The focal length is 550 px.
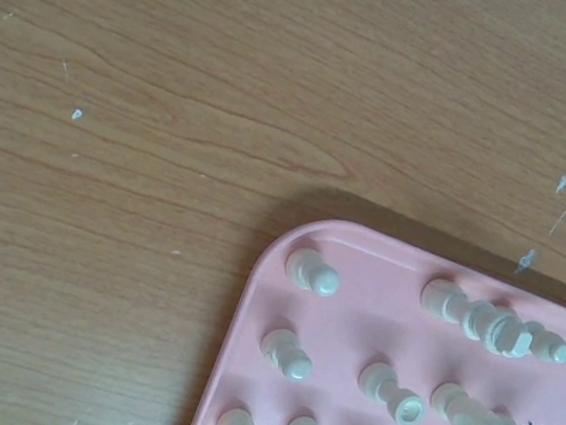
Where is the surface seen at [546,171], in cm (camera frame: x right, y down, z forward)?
(11.9, -1.8, 25.9)

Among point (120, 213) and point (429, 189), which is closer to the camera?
point (120, 213)

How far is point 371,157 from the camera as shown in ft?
0.764

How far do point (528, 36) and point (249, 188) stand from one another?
136 millimetres

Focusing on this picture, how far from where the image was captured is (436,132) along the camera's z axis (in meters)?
0.240

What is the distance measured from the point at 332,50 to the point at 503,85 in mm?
79

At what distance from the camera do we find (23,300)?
0.199 m

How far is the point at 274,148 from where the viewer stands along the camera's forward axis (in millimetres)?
220

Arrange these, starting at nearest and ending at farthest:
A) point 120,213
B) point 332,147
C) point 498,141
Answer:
point 120,213 → point 332,147 → point 498,141

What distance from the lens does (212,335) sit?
223 mm

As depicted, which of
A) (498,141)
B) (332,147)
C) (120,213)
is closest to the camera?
(120,213)

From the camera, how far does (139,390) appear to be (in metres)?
0.217

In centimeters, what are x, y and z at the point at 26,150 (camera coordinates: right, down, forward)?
(-9.1, -2.2, 19.3)

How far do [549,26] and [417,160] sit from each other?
81 millimetres

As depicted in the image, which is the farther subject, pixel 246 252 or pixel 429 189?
pixel 429 189

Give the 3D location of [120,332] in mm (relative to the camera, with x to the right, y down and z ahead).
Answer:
(-64, 47, 212)

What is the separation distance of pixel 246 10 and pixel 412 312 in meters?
0.143

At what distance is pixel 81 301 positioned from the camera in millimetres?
205

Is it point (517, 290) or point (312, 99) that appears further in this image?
point (517, 290)

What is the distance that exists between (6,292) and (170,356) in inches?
2.66

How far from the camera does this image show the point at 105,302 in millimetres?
208

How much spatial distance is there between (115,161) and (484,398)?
203mm

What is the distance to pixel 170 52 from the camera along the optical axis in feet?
0.668
